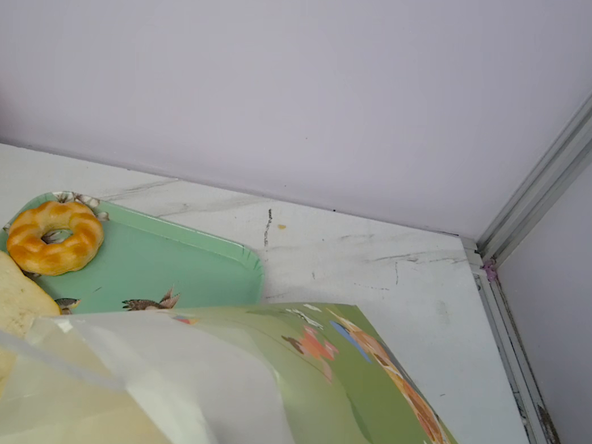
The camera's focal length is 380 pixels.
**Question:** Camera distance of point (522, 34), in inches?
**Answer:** 19in

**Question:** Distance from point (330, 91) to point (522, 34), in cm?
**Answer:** 20cm

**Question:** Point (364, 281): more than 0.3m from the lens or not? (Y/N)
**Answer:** Y

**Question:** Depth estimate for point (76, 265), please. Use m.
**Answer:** 0.38m

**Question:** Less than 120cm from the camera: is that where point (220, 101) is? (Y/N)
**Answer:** Y

